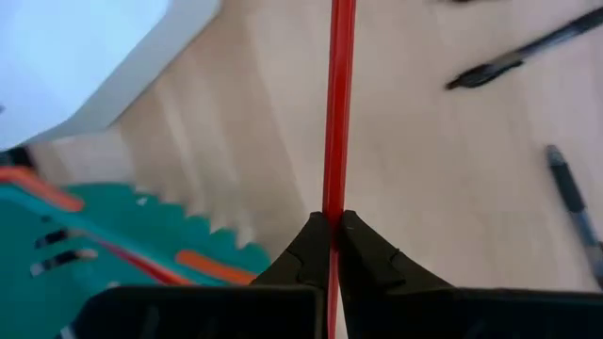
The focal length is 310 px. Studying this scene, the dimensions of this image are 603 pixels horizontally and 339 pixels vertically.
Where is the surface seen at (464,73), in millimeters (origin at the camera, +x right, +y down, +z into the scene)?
(121, -75, 230)

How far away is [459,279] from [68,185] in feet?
1.207

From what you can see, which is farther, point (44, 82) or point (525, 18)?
point (44, 82)

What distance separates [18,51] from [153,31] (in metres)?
0.165

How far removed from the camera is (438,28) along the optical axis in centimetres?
22.7

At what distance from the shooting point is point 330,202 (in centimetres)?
10.0

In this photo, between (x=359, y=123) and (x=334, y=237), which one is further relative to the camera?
(x=359, y=123)

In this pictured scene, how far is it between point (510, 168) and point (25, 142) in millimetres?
355

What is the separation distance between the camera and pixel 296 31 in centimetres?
24.0

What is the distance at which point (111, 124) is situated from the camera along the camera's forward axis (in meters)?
0.274

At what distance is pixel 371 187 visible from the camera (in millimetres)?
254

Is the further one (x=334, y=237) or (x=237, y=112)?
(x=237, y=112)

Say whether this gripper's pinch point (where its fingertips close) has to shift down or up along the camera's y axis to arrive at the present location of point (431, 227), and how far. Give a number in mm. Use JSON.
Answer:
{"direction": "down", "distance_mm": 26}

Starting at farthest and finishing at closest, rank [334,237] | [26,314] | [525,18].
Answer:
1. [26,314]
2. [525,18]
3. [334,237]

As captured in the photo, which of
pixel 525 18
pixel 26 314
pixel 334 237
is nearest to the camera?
pixel 334 237

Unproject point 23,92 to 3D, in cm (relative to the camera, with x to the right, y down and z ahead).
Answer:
(-22.7, -6.5, 24.4)

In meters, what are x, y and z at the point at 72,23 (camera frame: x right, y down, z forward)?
(-0.199, -0.128, 0.259)

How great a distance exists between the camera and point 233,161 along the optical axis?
26.6cm

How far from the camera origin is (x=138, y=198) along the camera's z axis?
275 millimetres

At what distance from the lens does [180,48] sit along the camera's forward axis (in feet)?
0.816

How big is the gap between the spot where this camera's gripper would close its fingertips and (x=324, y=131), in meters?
0.151

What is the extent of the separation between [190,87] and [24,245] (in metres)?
0.183

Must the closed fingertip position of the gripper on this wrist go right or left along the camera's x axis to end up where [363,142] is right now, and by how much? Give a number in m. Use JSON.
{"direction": "right", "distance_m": 0.038}

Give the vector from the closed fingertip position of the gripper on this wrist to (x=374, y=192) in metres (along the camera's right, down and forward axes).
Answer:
(0.049, -0.003, 0.145)

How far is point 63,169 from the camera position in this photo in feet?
0.943

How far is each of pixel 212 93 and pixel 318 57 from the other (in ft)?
0.308

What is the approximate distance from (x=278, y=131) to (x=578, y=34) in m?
0.228
